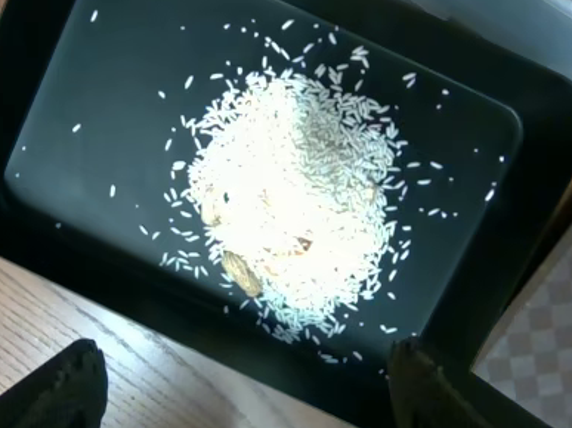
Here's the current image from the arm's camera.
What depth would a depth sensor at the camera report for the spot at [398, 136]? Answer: Roughly 25.9 cm.
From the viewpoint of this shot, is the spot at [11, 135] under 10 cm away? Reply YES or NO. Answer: NO.
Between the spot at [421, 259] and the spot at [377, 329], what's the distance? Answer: Roughly 4.6 cm.
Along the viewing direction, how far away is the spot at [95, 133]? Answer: Roughly 25.4 cm.
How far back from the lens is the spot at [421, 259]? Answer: Roughly 26.7 cm.
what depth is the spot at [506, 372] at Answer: Roughly 27.5 cm.
